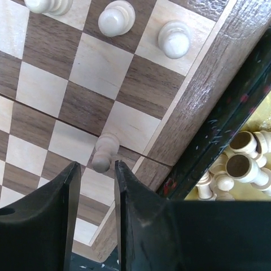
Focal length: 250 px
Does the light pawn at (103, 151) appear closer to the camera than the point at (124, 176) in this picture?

No

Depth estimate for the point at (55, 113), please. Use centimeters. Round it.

The point at (55, 113) sits about 16 cm away.

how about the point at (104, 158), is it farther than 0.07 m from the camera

Yes

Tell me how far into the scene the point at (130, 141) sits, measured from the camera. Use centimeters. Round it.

16 cm, roughly.

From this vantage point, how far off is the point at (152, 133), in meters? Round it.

Estimated at 0.16 m.

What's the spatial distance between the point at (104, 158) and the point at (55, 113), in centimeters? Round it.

Just about 5 cm.

